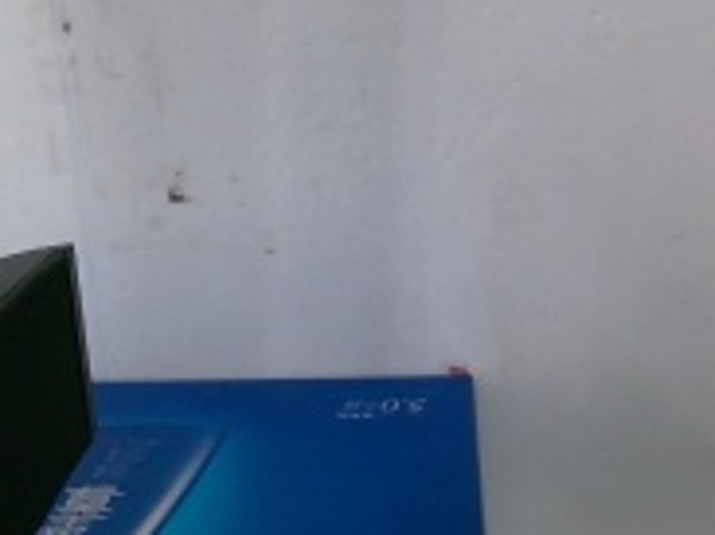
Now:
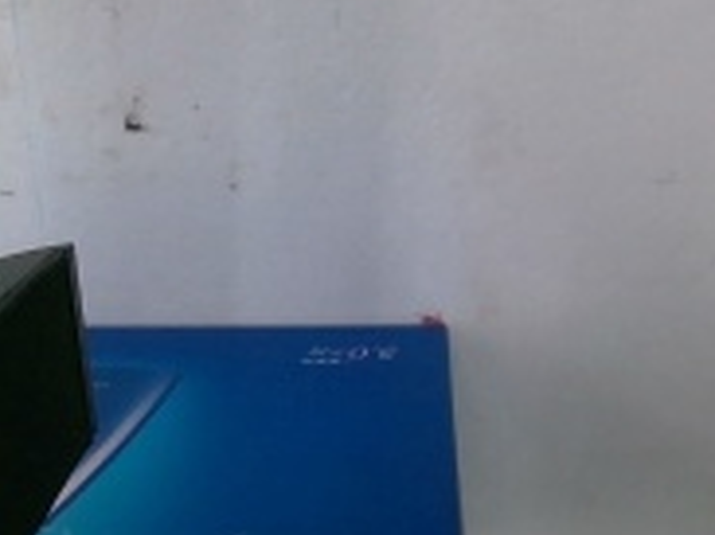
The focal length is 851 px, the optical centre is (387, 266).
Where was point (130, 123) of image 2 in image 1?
[173, 194]
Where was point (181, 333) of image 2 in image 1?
[224, 387]
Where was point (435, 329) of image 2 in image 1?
[462, 380]
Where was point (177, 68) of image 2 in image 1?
[216, 143]
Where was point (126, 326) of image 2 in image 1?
[173, 380]
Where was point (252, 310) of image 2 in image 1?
[289, 363]
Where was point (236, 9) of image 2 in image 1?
[269, 89]
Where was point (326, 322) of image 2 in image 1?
[359, 373]
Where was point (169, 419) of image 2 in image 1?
[218, 477]
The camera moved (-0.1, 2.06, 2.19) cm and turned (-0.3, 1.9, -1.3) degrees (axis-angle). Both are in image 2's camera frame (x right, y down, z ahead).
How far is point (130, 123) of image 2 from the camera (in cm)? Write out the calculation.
In image 1: (173, 194)
Lens distortion: small
Without the rotation = (173, 194) rotated by (0.3, -1.9, 1.3) degrees = (144, 184)
Parallax in y = 184 − 123 = 61 px
Pixels from centre = 184 − 266 = -82 px
Depth = (focal length × move down − pixels from centre × move ahead) / parallax = (851 × 2.06 − (-82) × 2.19) / 61 = (1753.06 − (-179.58)) / 61 = 1932.64 / 61 = 31.7 cm
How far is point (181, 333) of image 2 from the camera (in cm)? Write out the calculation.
In image 1: (224, 387)
Lens distortion: small
Without the rotation = (224, 387) rotated by (0.3, -1.9, 1.3) degrees = (192, 379)
Parallax in y = 379 − 333 = 46 px
Pixels from centre = 379 − 266 = 113 px
Depth = (focal length × move down − pixels from centre × move ahead) / parallax = (851 × 2.06 − 113 × 2.19) / 46 = (1753.06 − 247.47) / 46 = 1505.59 / 46 = 32.7 cm
